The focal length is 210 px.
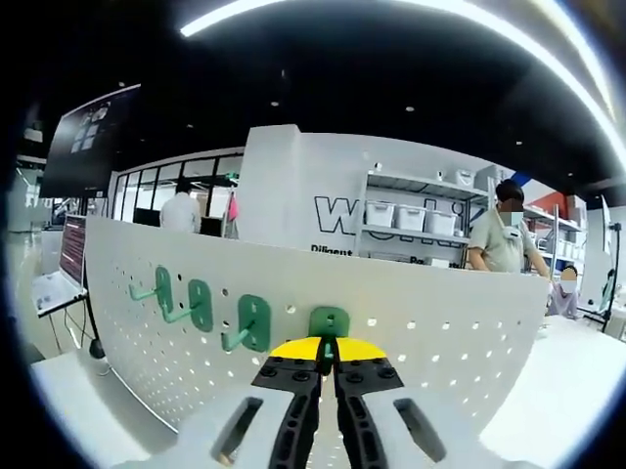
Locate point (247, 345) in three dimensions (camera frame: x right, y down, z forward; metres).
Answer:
(-0.057, 0.077, 0.130)

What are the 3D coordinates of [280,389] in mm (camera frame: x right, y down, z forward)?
(-15, 51, 56)

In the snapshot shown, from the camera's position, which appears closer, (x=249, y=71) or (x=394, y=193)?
(x=249, y=71)

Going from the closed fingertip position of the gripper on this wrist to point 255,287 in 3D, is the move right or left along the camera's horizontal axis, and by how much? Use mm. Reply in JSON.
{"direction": "left", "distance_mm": 57}

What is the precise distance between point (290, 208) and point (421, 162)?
6.117 ft

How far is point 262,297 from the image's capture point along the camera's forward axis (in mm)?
127

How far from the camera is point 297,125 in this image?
2.619 meters

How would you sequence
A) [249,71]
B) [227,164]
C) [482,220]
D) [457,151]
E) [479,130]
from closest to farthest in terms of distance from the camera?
[482,220], [249,71], [479,130], [457,151], [227,164]

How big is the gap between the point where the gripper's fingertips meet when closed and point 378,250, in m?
2.509

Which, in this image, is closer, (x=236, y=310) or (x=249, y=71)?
(x=236, y=310)

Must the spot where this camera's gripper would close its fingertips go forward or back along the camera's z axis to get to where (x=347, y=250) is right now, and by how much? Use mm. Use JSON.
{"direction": "forward", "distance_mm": 2473}

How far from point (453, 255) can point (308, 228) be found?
6.517 feet

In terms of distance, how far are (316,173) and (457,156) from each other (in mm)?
2081

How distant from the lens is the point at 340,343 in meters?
0.102

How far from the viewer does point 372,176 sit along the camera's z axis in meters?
2.035

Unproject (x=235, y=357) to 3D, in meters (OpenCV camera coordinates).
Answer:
(-0.071, 0.092, 0.133)

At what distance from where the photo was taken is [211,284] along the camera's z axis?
0.133 meters

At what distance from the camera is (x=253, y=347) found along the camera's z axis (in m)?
0.129

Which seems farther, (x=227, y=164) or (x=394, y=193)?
(x=227, y=164)

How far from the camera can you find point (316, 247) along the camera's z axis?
2652 mm

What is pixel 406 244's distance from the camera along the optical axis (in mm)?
2513

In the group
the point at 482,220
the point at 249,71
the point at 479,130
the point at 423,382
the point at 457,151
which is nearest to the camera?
the point at 423,382

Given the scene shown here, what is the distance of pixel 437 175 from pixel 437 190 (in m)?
0.278

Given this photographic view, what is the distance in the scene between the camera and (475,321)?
4.21 inches

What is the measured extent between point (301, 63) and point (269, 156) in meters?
1.344

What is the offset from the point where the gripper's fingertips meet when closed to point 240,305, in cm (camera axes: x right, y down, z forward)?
(-7.0, -1.0, 0.2)

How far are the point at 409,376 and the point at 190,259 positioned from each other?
0.184 metres
